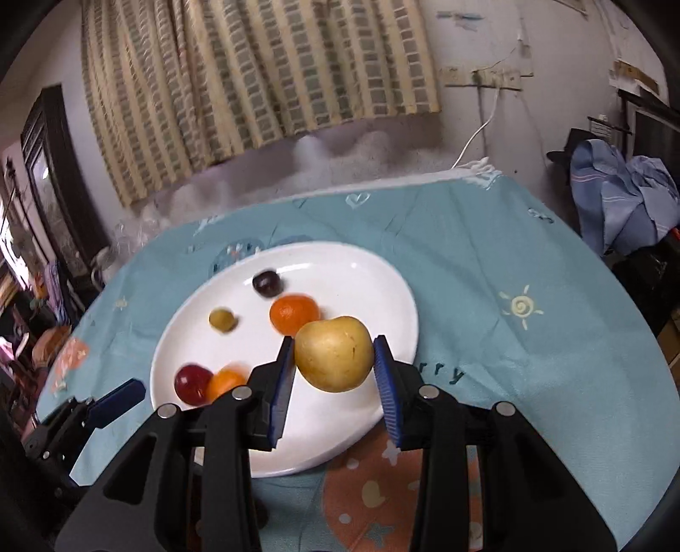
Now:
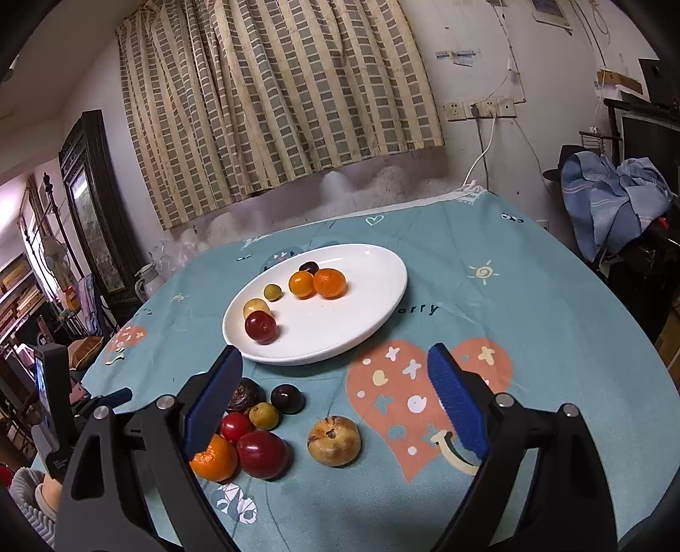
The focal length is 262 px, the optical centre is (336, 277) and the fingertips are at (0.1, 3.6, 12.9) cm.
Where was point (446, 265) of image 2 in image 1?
[467, 288]
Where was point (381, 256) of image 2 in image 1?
[374, 272]
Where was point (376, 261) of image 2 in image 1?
[368, 281]
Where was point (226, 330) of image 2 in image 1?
[154, 377]
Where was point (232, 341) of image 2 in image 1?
[159, 396]
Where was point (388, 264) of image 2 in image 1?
[386, 288]
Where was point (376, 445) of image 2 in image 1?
out of view
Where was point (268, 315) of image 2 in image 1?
[206, 371]
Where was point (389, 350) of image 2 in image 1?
[386, 446]
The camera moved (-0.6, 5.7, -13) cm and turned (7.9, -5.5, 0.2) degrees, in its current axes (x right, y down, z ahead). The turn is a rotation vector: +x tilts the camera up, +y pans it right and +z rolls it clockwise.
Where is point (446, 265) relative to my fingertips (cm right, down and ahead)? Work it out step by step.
Same point in image 1: (467, 288)
Lens distortion: small
Corrected for the turn = (467, 288) rotated by (-7.9, 5.5, -0.2) degrees = (503, 326)
Disparity in y = 326 − 265 = 61 px
Pixels from centre = 326 − 277 = 49 px
Depth = (focal length × move down − pixels from centre × move ahead) / disparity = (262 × 5.7 − 49 × (-13)) / 61 = (1493.4 − (-637)) / 61 = 2130.4 / 61 = 34.9 cm
Right of the camera ≈ 15.6 cm
Down from the camera ≈ -1.8 cm
From the fingertips = (right, down, depth) − fingertips = (15.6, -1.8, 34.9) − (0.1, 3.6, 12.9) = (15.5, -5.4, 22.0) cm
Would the fingertips close on that exact spot? no
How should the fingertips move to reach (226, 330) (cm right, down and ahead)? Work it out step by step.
Same point in image 1: (154, 377)
Lens distortion: too large to triangulate
Depth ≈ 31.5 cm
Right of the camera ≈ -14.3 cm
Down from the camera ≈ 6.9 cm
From the fingertips = (right, down, depth) − fingertips = (-14.3, 6.9, 31.5) − (0.1, 3.6, 12.9) = (-14.4, 3.3, 18.6) cm
Would the fingertips close on that exact spot? no
